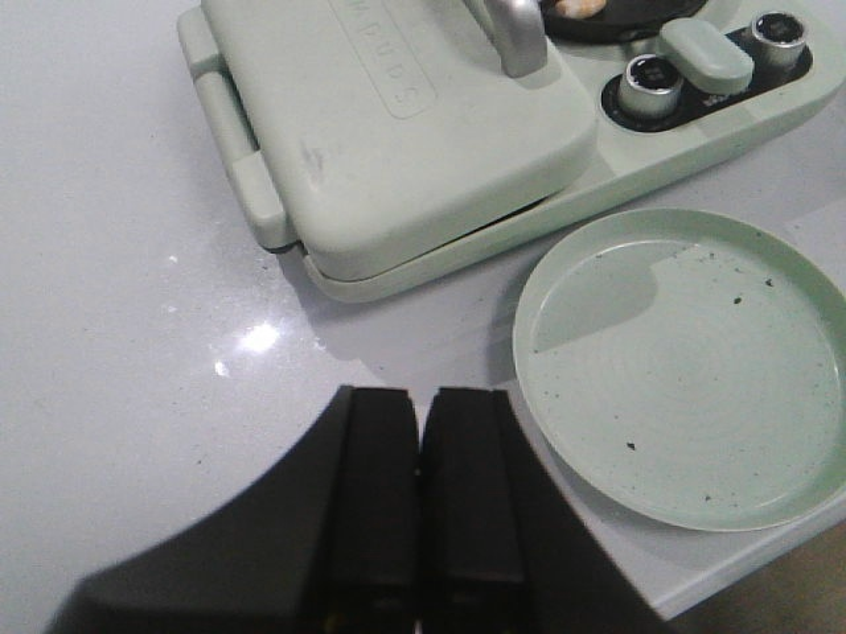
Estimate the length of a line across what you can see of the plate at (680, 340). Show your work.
Actual span ≈ 18.2 cm
Edges: (680, 209), (680, 525)
Span in pixels = 525 - 209 = 316 px
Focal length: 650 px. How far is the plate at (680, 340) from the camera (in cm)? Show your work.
Depth = focal length · actual span / span in pixels = 650 · 18.2 / 316 = 37.4 cm
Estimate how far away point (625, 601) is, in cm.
6.8
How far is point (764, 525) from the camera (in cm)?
30.7
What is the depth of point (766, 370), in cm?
35.6
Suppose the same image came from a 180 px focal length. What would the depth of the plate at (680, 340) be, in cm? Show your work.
Depth = focal length · actual span / span in pixels = 180 · 18.2 / 316 = 10.4 cm
